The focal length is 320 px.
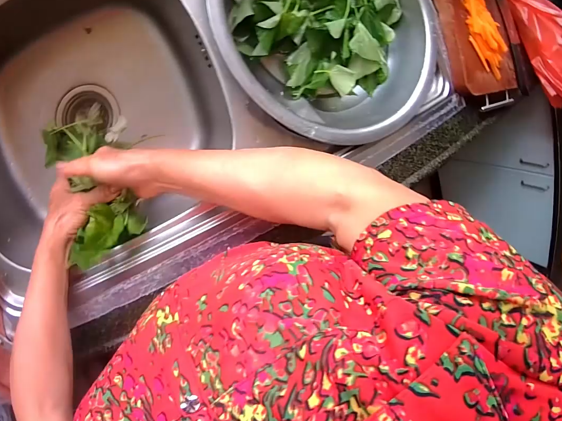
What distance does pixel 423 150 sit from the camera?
45.8cm

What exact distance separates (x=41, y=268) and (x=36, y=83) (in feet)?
1.031

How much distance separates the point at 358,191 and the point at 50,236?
31.1 centimetres

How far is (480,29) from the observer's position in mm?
403

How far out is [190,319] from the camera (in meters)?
0.203

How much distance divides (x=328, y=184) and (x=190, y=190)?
13.4cm

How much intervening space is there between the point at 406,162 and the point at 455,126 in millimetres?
135

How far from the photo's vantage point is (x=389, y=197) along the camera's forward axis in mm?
259

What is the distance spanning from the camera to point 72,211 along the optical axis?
302mm

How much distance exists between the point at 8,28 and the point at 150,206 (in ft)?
1.263

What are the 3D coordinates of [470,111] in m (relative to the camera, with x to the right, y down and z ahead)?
(0.346, -0.163, 0.487)

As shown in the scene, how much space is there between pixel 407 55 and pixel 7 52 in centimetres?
64.4

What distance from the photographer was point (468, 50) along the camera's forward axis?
1.410 feet

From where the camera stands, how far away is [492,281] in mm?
141

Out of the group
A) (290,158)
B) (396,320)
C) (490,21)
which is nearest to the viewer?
(396,320)

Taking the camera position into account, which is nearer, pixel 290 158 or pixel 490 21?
pixel 290 158

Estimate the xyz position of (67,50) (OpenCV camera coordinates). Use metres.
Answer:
(-0.330, -0.247, 0.379)

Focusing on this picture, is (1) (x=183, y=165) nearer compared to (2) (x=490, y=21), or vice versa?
(1) (x=183, y=165)

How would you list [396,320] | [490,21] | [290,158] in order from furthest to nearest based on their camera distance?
[490,21]
[290,158]
[396,320]

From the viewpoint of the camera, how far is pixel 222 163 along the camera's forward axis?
286mm

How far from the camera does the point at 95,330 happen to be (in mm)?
339

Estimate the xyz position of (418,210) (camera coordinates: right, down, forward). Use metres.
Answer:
(0.095, 0.002, 0.210)
